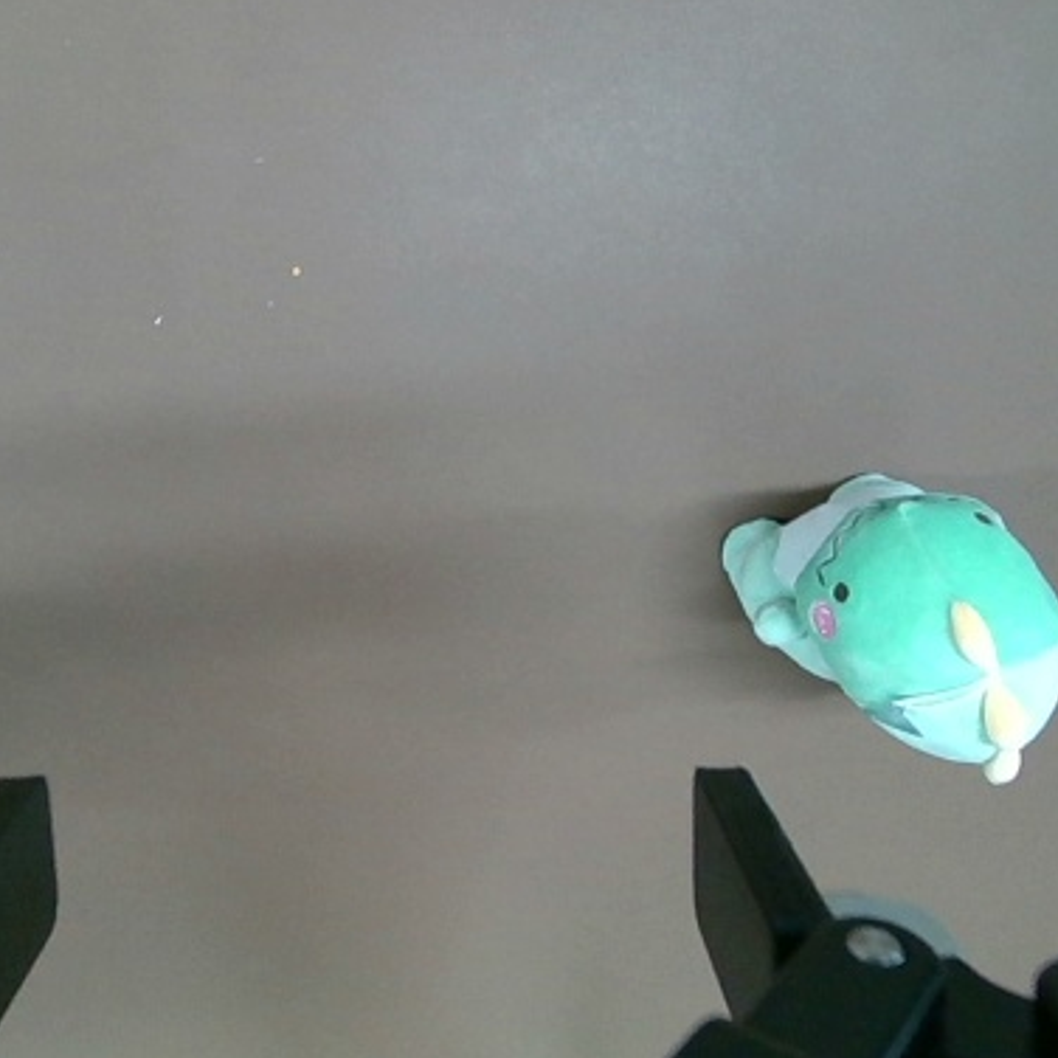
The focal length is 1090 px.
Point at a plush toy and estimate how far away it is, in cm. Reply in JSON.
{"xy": [899, 589], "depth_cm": 44.0}
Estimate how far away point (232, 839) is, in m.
0.64
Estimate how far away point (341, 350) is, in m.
0.60
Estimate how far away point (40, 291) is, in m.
0.60
